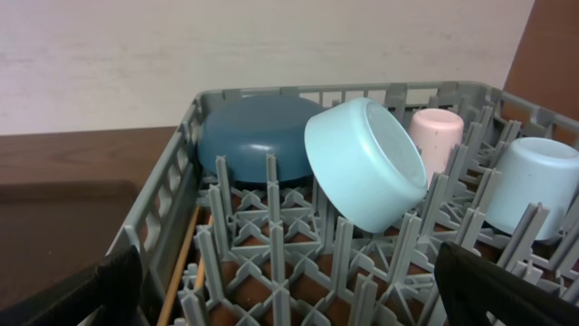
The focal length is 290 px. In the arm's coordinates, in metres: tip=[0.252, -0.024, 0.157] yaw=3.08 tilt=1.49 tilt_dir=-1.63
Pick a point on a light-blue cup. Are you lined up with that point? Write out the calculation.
Light-blue cup: pixel (366, 164)
Going straight down, the gripper lands: below the picture
Error right in the picture ~ 0.055 m
Error up in the picture ~ 0.114 m
Picture right, in the arm's axes = (cos(yaw), sin(yaw)) = (cos(3.08), sin(3.08)) = (-0.998, 0.062)
Picture up, in the arm's axes = (-sin(yaw), cos(yaw)) = (-0.062, -0.998)
Move = error right * picture right + error up * picture up = 0.055 * (-0.998, 0.062) + 0.114 * (-0.062, -0.998) = (-0.062, -0.110) m
Target = tip + move = (0.252, -0.024) + (-0.062, -0.110) = (0.190, -0.134) m
Length of the move = sqrt((-0.062)**2 + (-0.110)**2) = 0.126 m
Lined up (within 0.02 m)? 0.126 >= 0.02, so no
